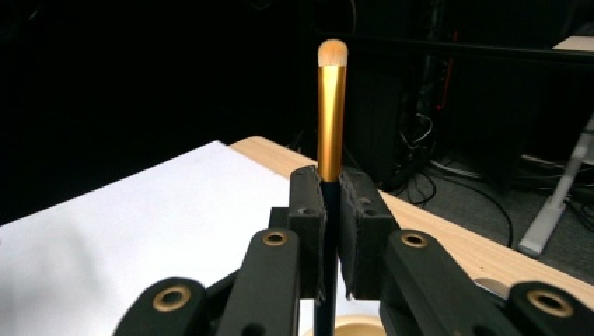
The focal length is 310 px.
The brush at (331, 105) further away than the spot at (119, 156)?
no
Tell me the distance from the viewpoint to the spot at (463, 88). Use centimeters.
Depth: 143.9 cm.
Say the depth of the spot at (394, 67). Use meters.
Its depth is about 1.233 m.
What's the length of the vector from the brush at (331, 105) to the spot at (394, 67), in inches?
It's about 50.1 in.
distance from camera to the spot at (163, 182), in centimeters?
Roughly 53.0 cm from the viewpoint.
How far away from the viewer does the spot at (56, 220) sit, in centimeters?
I'd estimate 46.3 cm.
